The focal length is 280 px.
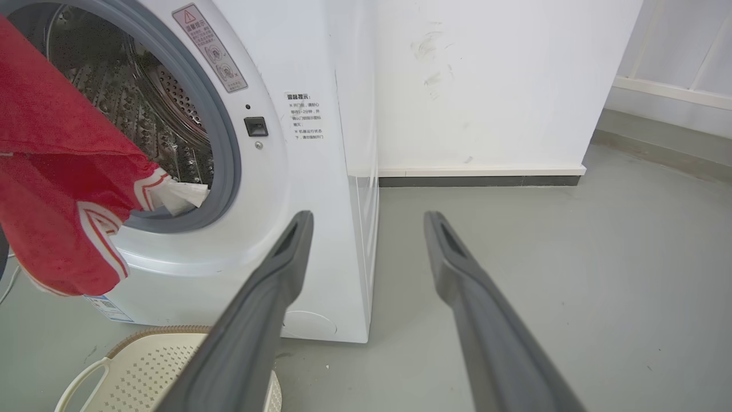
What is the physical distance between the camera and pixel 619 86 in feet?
3.836

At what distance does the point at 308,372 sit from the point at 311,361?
0.021m

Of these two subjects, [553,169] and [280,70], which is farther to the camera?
[553,169]

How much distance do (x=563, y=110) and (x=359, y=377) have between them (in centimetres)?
89.5

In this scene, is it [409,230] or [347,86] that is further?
[409,230]

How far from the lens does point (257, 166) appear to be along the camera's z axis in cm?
34.7

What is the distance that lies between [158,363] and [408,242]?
0.624 meters

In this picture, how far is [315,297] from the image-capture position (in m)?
0.479

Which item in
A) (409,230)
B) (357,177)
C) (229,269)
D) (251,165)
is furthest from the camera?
(409,230)

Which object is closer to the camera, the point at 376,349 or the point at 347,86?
the point at 347,86

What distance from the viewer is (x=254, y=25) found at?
0.235 metres

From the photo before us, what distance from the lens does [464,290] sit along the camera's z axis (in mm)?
78

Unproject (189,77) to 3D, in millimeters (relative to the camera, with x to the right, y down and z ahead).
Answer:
(-182, -130, 285)

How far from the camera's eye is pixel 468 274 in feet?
0.266

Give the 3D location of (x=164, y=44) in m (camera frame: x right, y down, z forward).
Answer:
(-0.196, -0.155, 0.267)

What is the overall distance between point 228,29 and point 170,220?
305 mm

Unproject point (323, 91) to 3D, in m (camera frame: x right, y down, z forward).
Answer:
(-0.039, -0.105, 0.264)

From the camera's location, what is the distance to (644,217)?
80.7cm

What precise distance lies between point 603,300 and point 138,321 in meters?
1.050

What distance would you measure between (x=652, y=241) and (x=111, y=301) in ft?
4.358

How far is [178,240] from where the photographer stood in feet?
1.469

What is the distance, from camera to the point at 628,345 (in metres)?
0.535

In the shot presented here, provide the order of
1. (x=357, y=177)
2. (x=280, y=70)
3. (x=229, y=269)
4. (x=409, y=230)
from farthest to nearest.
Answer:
(x=409, y=230)
(x=229, y=269)
(x=357, y=177)
(x=280, y=70)
